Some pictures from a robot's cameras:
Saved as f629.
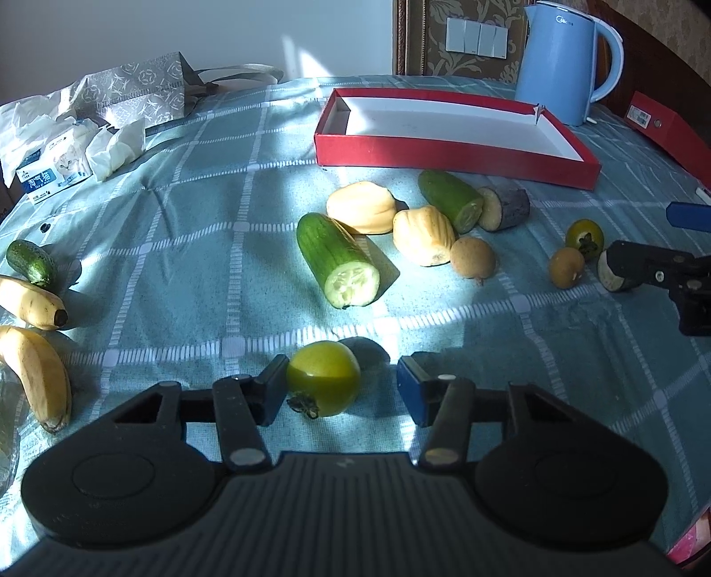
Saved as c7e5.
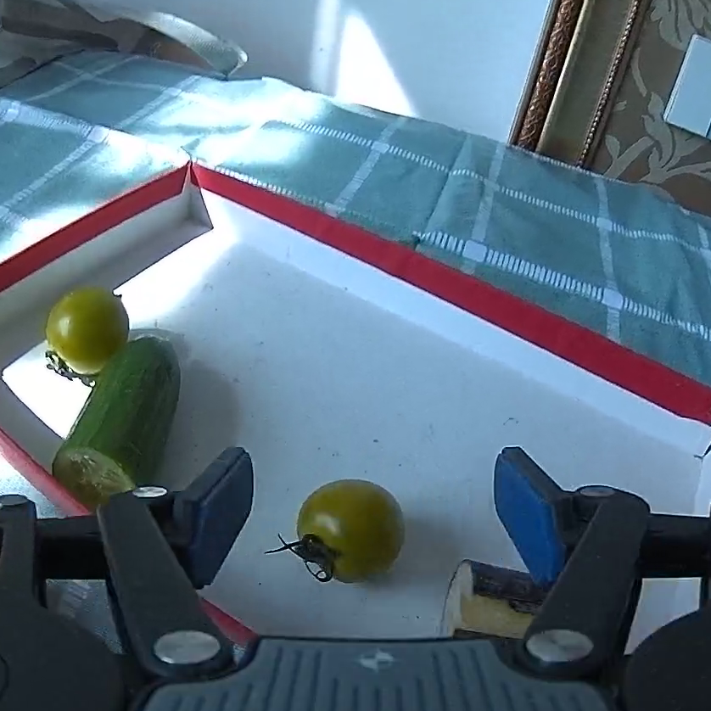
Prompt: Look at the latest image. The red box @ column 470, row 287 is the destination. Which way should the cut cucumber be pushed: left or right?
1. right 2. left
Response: 1.

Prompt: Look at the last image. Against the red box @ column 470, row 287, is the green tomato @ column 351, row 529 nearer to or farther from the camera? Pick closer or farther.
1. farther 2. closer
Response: 2.

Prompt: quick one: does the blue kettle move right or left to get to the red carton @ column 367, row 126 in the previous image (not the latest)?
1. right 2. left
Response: 2.

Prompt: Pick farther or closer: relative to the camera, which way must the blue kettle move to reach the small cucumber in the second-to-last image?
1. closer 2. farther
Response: 1.

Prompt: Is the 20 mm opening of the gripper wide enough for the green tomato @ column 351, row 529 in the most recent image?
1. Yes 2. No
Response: 2.

